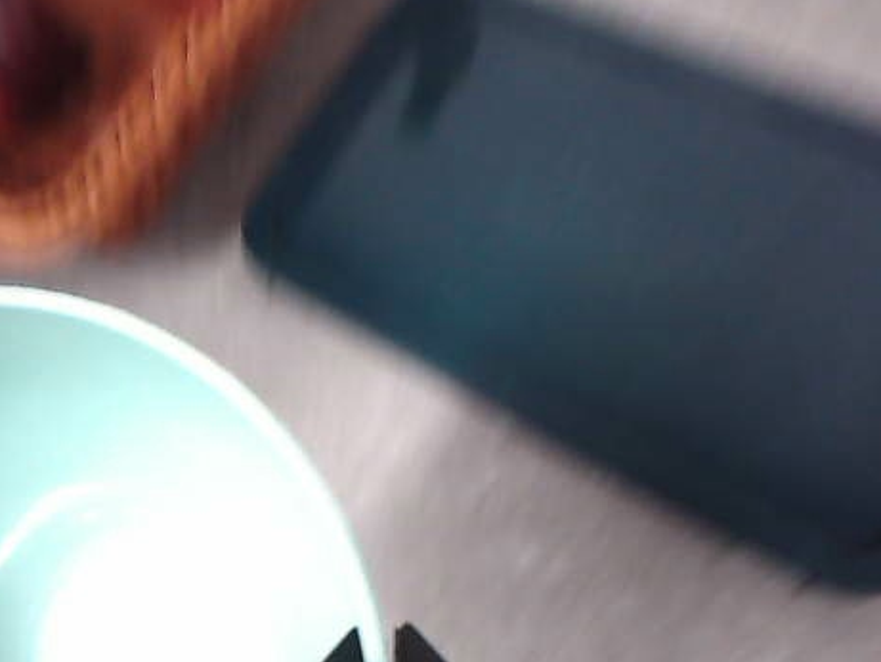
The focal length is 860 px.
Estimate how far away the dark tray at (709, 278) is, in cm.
32.0
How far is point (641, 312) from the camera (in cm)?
29.9
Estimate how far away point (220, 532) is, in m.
0.164
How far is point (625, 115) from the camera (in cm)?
32.0
